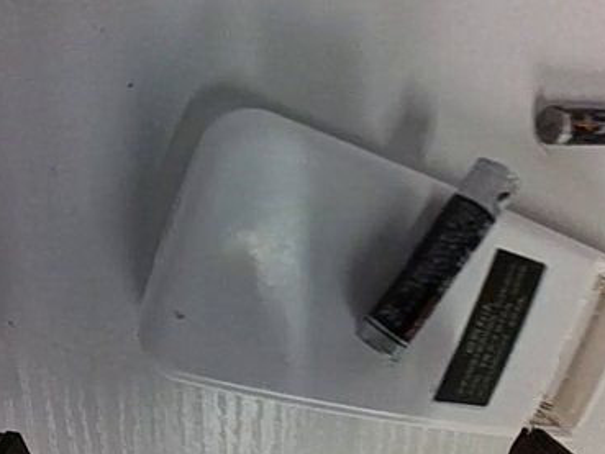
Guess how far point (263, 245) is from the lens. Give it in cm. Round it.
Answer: Around 10 cm.
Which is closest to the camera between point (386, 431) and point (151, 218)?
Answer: Point (151, 218).
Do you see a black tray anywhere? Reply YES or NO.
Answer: NO.
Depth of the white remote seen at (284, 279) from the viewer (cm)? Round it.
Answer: Around 10 cm.
